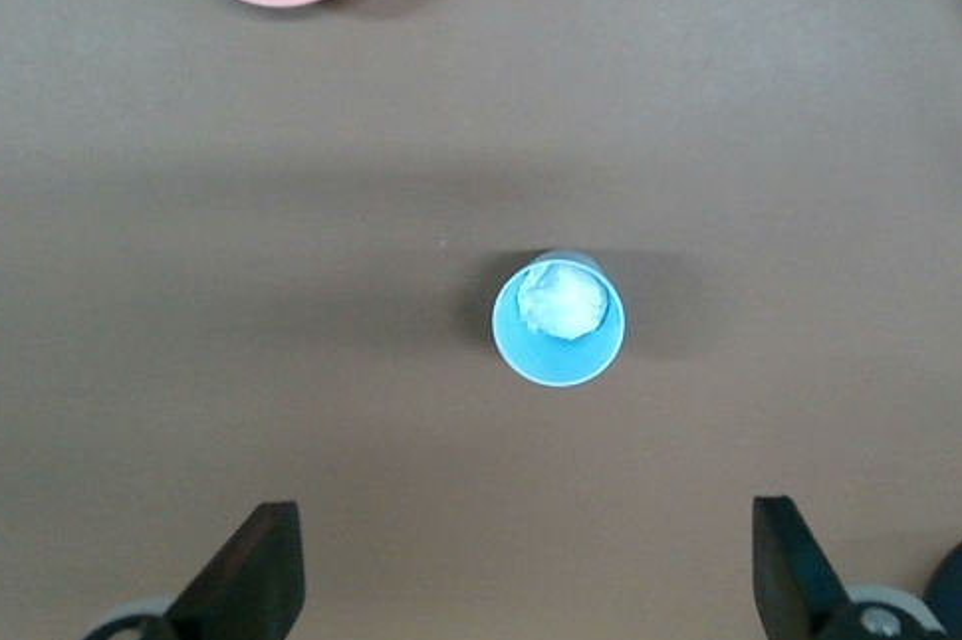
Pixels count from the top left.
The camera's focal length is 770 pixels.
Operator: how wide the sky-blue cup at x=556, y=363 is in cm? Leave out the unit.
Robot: 8.4
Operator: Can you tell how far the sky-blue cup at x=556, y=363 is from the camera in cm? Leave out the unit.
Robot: 50.2
